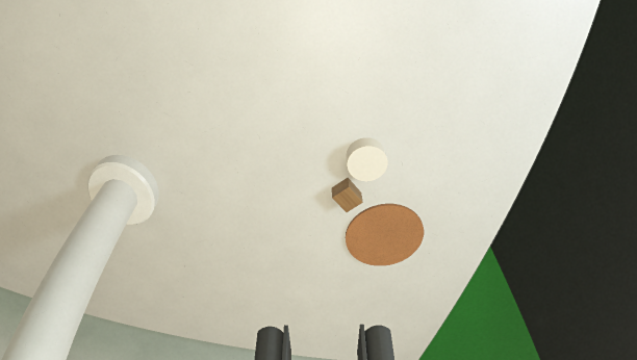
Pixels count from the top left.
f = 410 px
At what distance from the camera does the block at (347, 195) appear, in millimetres?
Answer:
Close to 451 millimeters.
Please tell me the depth of the cap at (366, 159) as seen from the camera. [millimetres]
Answer:
Estimated at 428 millimeters.
From the cap at (366, 159), how far is the spot at (359, 100), in millimetres?
Answer:
I get 62 millimeters.
Please tell me the depth of the coaster at (384, 234) as seen from the camera. [millimetres]
Answer:
I'd say 502 millimeters.
